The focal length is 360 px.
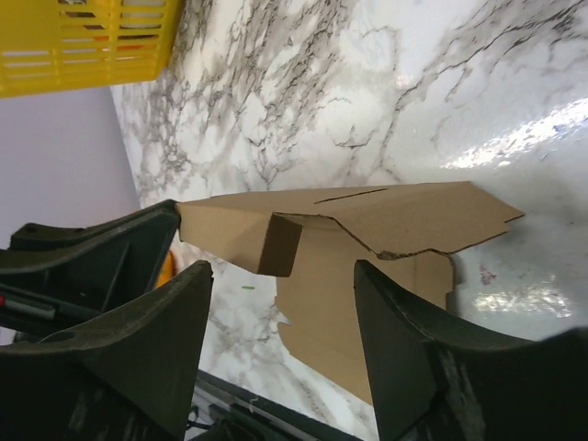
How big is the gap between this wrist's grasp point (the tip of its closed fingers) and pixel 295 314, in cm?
15.9

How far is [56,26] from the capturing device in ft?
1.05

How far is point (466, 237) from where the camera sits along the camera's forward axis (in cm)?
11.7

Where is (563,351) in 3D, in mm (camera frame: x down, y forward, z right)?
(13, 37, 28)

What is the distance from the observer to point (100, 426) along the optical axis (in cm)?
6.8

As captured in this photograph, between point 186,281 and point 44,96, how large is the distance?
32.61 inches

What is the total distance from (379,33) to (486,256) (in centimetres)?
11.7

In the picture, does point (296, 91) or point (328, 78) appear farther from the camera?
point (296, 91)

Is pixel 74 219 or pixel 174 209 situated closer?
pixel 174 209

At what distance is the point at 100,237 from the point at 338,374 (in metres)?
0.19

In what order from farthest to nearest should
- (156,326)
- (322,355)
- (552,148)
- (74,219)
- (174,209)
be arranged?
(74,219)
(322,355)
(174,209)
(552,148)
(156,326)

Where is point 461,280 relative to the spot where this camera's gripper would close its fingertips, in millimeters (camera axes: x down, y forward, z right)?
(7, 16, 82)

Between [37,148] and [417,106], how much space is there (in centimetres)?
78.7

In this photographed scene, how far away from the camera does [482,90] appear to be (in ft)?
0.46

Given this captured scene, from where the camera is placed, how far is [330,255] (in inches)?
9.54

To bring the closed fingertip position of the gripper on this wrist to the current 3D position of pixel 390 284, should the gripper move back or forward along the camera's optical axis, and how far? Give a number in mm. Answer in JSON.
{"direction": "back", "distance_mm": 36}

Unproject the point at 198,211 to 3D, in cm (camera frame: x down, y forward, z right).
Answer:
(-0.6, 20.2, -5.5)

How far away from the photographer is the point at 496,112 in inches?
5.44

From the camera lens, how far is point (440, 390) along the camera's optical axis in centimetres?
6.0

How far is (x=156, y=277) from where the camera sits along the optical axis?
240 mm

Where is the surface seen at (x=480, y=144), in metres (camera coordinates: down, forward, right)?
(-0.032, 0.146, 0.075)

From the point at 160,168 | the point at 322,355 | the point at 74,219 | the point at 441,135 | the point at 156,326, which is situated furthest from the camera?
the point at 74,219

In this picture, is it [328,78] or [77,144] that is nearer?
[328,78]

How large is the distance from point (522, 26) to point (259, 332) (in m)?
0.33

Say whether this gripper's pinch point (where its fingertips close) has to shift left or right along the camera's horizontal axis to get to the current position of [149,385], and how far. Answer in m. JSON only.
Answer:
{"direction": "left", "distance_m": 0.029}

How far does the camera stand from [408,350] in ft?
0.25

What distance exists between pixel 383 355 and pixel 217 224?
0.340ft
